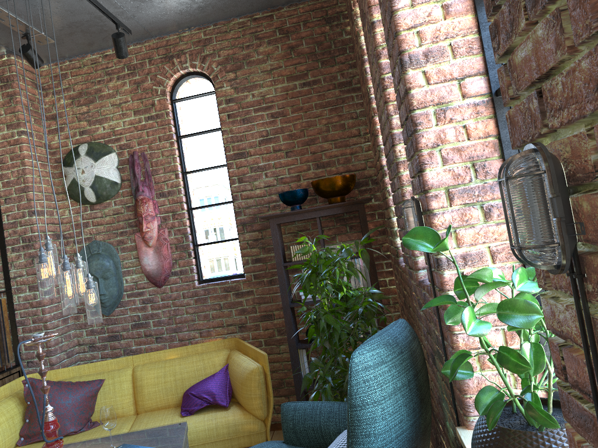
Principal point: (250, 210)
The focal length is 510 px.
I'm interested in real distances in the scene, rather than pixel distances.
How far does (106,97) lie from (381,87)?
2.72 metres

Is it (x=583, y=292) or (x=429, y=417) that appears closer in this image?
(x=583, y=292)

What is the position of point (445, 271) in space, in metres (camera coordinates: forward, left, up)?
(1.63, -0.62, -0.19)

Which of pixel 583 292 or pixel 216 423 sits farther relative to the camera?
pixel 216 423

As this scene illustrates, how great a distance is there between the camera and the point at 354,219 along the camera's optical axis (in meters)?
3.96

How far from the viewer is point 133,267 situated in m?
4.31

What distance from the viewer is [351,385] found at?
1.70 metres

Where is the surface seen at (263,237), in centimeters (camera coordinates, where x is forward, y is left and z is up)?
(411, -10, -21)

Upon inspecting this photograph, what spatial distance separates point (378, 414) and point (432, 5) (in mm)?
1339

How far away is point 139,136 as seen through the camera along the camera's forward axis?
4319mm

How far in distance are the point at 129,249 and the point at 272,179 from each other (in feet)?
4.37

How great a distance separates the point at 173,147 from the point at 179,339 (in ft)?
5.19

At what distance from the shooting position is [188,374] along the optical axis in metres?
3.87

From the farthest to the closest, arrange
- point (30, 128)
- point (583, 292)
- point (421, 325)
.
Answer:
point (30, 128)
point (421, 325)
point (583, 292)

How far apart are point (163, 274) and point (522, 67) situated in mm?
3779

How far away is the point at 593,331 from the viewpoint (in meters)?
0.57

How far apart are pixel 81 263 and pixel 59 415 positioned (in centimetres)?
137

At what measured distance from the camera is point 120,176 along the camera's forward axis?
14.0 feet

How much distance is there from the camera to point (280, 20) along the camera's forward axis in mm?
4115

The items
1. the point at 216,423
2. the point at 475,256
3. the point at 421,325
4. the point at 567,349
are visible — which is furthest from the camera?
the point at 216,423

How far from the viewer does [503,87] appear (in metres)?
0.73

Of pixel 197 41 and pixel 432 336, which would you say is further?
pixel 197 41

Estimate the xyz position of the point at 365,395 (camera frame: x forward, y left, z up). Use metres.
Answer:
(1.68, -0.38, -0.61)
